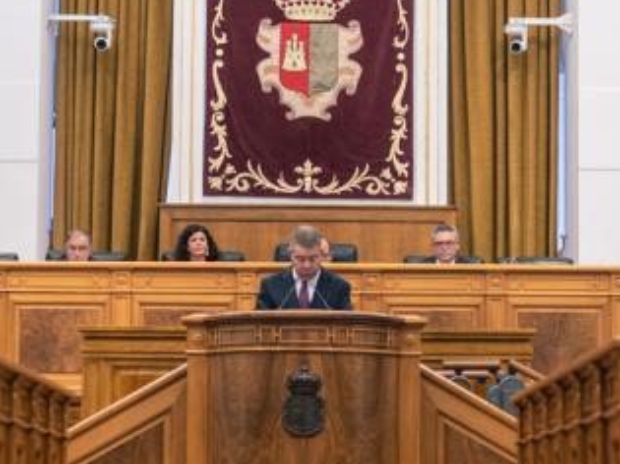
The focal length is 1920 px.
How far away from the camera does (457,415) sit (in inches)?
321

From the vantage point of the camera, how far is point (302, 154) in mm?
14813

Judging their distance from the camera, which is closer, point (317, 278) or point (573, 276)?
point (317, 278)

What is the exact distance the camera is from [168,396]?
807 cm

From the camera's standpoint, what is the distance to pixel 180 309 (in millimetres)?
11825

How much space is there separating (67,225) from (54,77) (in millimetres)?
1223

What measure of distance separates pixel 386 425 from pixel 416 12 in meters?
7.55

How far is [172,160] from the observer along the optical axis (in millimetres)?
15123

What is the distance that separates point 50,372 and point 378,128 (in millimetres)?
4066

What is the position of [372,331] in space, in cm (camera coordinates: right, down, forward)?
(26, 41, 796)

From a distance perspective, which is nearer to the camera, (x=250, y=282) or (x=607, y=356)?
(x=607, y=356)

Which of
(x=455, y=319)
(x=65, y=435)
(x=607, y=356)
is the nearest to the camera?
(x=607, y=356)

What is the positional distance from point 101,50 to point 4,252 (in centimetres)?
263

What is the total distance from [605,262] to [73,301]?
14.4ft

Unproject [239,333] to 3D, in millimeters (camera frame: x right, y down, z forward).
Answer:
(-292, 418, 7924)

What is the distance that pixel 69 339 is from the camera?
11.8m

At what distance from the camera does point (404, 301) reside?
11.8 meters

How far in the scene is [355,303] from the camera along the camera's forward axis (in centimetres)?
1180

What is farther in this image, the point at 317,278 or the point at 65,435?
the point at 317,278

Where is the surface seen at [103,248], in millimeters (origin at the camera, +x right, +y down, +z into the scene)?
(-1700, 138, 15815)

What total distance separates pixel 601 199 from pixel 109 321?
4323 millimetres

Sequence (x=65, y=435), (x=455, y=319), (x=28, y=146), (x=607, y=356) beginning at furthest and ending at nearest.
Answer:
1. (x=28, y=146)
2. (x=455, y=319)
3. (x=65, y=435)
4. (x=607, y=356)

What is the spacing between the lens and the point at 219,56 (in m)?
15.1
